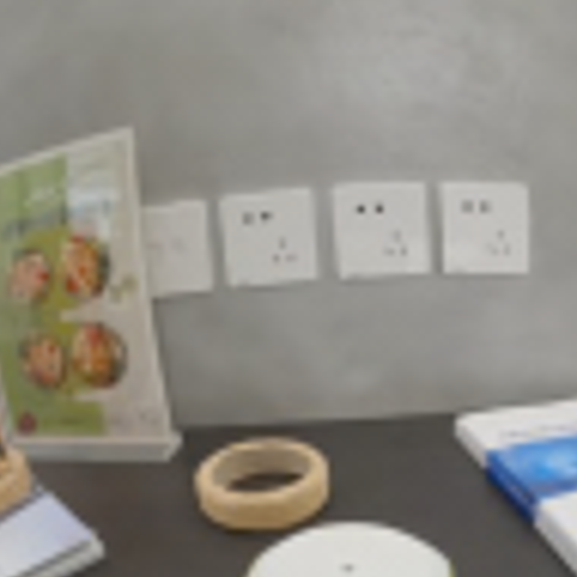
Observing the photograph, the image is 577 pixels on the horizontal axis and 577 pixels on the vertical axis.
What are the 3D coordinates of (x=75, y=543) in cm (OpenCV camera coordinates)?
(-15.5, 17.1, 32.2)

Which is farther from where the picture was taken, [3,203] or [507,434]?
[3,203]

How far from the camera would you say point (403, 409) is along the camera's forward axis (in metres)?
0.525

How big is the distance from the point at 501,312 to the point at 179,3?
468mm

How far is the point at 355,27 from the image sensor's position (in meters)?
0.485

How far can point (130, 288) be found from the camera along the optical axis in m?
0.488

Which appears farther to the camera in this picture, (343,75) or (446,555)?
(343,75)

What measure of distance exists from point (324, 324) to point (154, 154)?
24.6 cm

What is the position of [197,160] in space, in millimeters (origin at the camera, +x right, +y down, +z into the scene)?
(-91, -130, 519)

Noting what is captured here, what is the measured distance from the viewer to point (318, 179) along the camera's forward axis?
0.508 meters

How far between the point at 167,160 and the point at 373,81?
0.216m

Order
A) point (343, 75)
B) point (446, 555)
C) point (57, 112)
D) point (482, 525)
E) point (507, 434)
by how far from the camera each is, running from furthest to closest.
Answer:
1. point (57, 112)
2. point (343, 75)
3. point (507, 434)
4. point (482, 525)
5. point (446, 555)

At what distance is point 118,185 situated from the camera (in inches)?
18.75

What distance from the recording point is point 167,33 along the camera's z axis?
506mm

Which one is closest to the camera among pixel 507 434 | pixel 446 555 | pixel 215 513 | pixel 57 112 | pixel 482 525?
pixel 446 555

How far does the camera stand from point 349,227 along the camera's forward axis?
508 millimetres

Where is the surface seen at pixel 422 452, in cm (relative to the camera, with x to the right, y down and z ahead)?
(11.6, 14.0, 43.7)

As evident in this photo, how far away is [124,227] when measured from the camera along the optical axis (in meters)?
0.481

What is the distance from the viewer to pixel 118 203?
18.84 inches

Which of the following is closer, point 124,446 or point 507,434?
point 507,434

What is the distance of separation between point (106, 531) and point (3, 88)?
19.94 inches

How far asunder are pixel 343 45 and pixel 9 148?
0.380 metres
